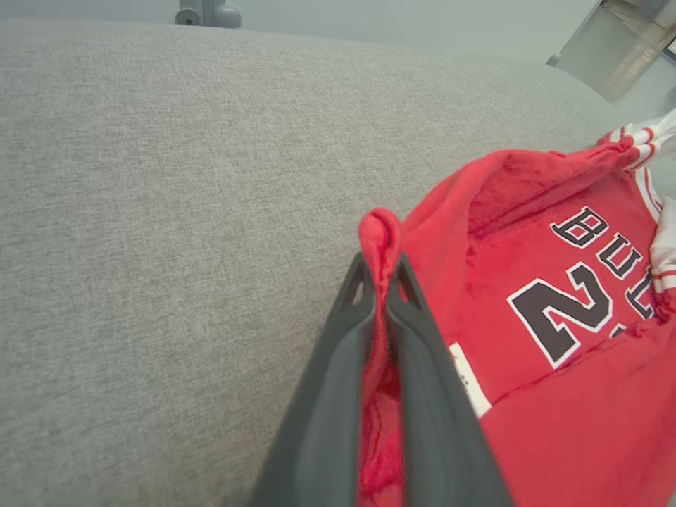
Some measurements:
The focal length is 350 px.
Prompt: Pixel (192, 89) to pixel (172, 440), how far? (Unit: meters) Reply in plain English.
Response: The distance from pixel (192, 89) to pixel (172, 440) is 0.193 meters.

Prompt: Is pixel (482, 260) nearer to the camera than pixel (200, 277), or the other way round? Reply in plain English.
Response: Measured from the camera, the closer of pixel (200, 277) and pixel (482, 260) is pixel (200, 277).

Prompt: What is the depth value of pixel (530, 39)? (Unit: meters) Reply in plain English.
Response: Looking through the camera, pixel (530, 39) is about 0.863 meters away.

